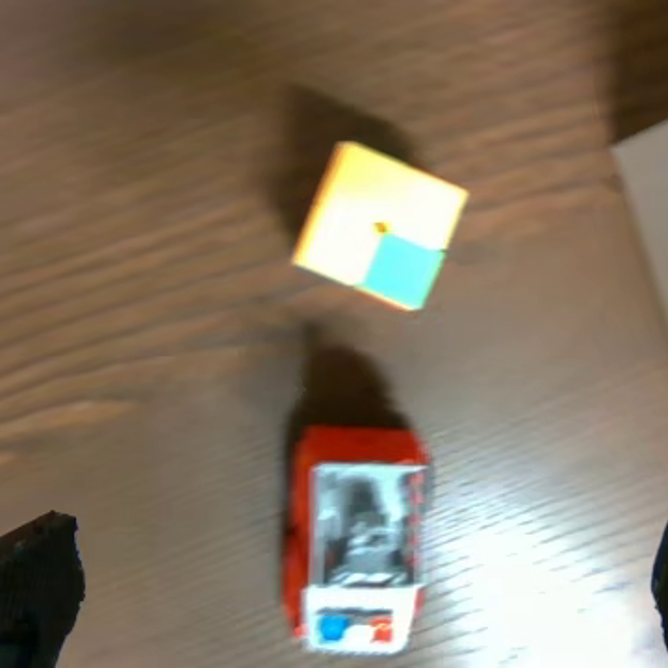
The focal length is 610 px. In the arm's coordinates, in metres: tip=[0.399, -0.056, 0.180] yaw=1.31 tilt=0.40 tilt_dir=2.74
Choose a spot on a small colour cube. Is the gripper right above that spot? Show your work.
Small colour cube: at (385, 212)
Where the gripper would land: (333, 383)
Offset right in the picture ≈ 0.017 m
Offset up in the picture ≈ 0.071 m
Picture right, in the arm's axes = (cos(yaw), sin(yaw)) = (cos(1.31), sin(1.31)) = (0.258, 0.966)
Picture up, in the arm's axes = (-sin(yaw), cos(yaw)) = (-0.966, 0.258)
Move = offset right · picture right + offset up · picture up = 0.017 · (0.258, 0.966) + 0.071 · (-0.966, 0.258) = (-0.064, 0.035) m
Target = tip + move = (0.399, -0.056) + (-0.064, 0.035) = (0.335, -0.021) m
Length of the move = √((-0.064)² + 0.035²) = 0.073 m
Lined up (within 0.02 m)? 0.073 ≥ 0.02, so no
